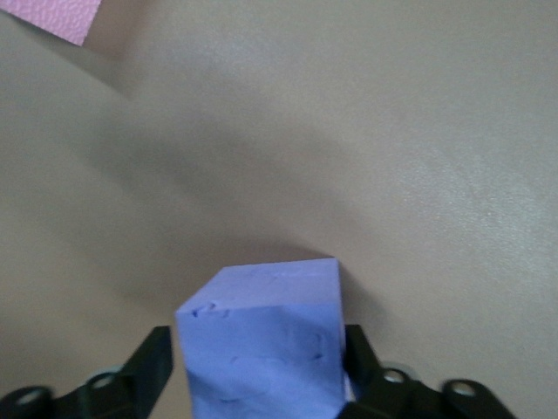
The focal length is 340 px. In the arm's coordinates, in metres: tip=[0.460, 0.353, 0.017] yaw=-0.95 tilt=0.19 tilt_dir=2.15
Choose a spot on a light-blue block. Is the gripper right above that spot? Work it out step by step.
Light-blue block: at (262, 336)
Spot straight below the gripper: (259, 333)
Offset right in the image ≈ 0.013 m
Offset up in the image ≈ 0.021 m
Image right, in the arm's axes = (cos(yaw), sin(yaw)) = (cos(-0.95), sin(-0.95)) = (0.582, -0.813)
Image up, in the arm's axes = (-sin(yaw), cos(yaw)) = (0.813, 0.582)
Move = offset right × image right + offset up × image up = 0.013 × (0.582, -0.813) + 0.021 × (0.813, 0.582) = (0.025, 0.002) m
New position = tip + move = (0.460, 0.353) + (0.025, 0.002) = (0.485, 0.355) m
Distance to move = √(0.025² + 0.002²) = 0.025 m
Lined up (within 0.02 m)? 0.025 ≥ 0.02, so no
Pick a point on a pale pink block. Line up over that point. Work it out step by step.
Pale pink block: at (66, 17)
Spot straight below the gripper: (259, 333)
Offset right in the image ≈ -0.096 m
Offset up in the image ≈ 0.156 m
Image right, in the arm's axes = (cos(yaw), sin(yaw)) = (cos(-0.95), sin(-0.95)) = (0.582, -0.813)
Image up, in the arm's axes = (-sin(yaw), cos(yaw)) = (0.813, 0.582)
Move = offset right × image right + offset up × image up = -0.096 × (0.582, -0.813) + 0.156 × (0.813, 0.582) = (0.071, 0.169) m
New position = tip + move = (0.460, 0.353) + (0.071, 0.169) = (0.531, 0.522) m
Distance to move = √(0.071² + 0.169²) = 0.183 m
Lined up to begin with (within 0.02 m)? 0.183 ≥ 0.02, so no
